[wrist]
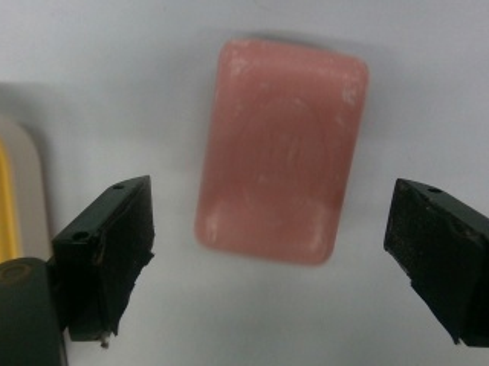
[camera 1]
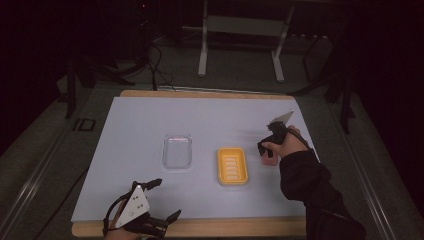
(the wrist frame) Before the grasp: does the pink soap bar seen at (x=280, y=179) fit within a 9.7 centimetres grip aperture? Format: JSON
{"result": true}

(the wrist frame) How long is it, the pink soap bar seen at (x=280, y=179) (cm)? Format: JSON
{"result_cm": 7.6}

